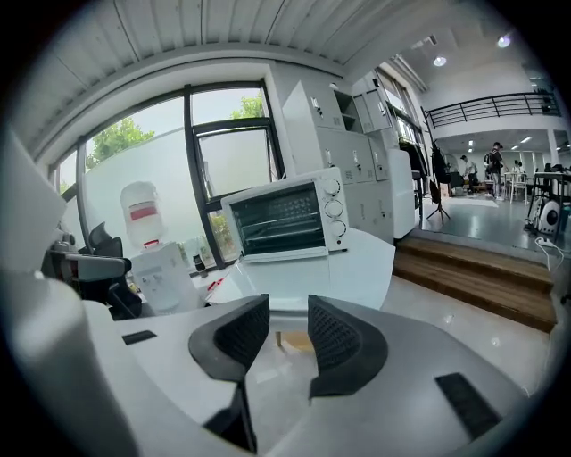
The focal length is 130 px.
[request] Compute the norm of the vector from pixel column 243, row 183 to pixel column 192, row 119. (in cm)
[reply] 94.8 cm
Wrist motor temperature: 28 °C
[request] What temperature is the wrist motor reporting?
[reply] 28 °C
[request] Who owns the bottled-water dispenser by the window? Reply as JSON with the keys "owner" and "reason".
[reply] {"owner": null, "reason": "The photo can't show who owns it."}
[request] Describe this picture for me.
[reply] A wide-angle view past two dark gripper fingers shows a bright room with large windows, pale lockers, wooden steps leading to a raised area with people in the background, and a white appliance with a glass door and knobs on a white surface.
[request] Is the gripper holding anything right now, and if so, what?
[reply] No, nothing is between its fingers.
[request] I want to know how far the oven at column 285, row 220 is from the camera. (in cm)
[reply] 46.3 cm
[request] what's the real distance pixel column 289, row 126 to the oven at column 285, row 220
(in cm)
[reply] 110.2 cm
